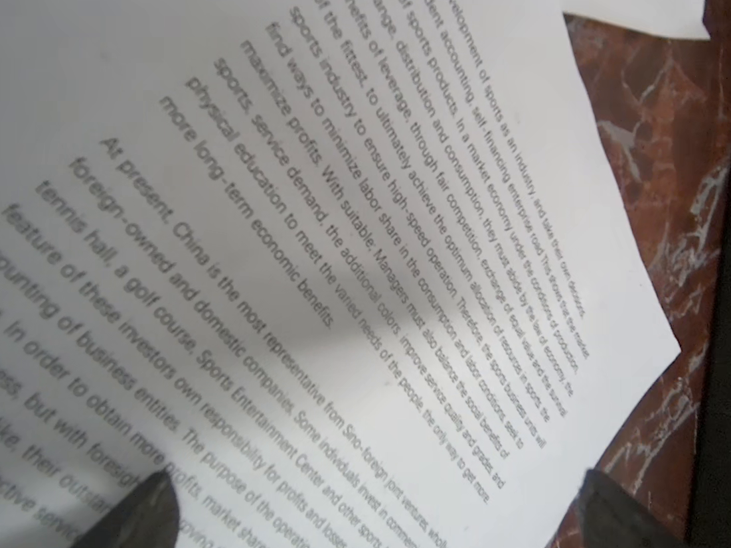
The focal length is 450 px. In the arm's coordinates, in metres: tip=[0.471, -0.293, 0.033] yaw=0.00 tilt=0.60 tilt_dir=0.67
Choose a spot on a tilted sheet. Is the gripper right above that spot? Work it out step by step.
Tilted sheet: pixel (291, 192)
Spot straight below the gripper: (329, 449)
Gap right in the image ~ -0.010 m
Gap up in the image ~ 0.060 m
Image right, in the arm's axes = (cos(yaw), sin(yaw)) = (cos(0.00), sin(0.00)) = (1.000, 0.000)
Image up, in the arm's axes = (-sin(yaw), cos(yaw)) = (0.000, 1.000)
Move = gap right * image right + gap up * image up = -0.010 * (1.000, 0.000) + 0.060 * (0.000, 1.000) = (-0.010, 0.060) m
Goal = tip + move = (0.471, -0.293) + (-0.010, 0.060) = (0.461, -0.233) m
Length of the move = sqrt((-0.010)**2 + 0.060**2) = 0.061 m
Lined up (within 0.02 m)? 0.061 >= 0.02, so no
